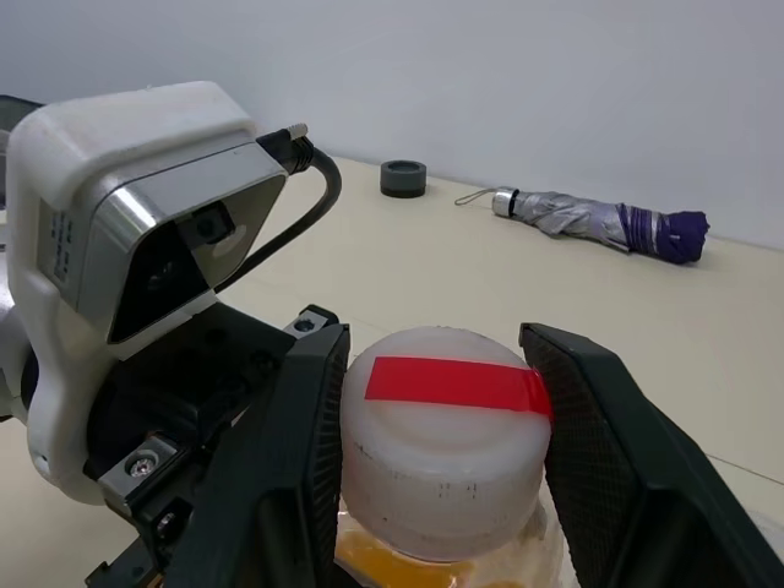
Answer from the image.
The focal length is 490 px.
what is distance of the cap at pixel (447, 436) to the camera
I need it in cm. about 8 cm
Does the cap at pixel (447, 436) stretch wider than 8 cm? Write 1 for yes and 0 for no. 0
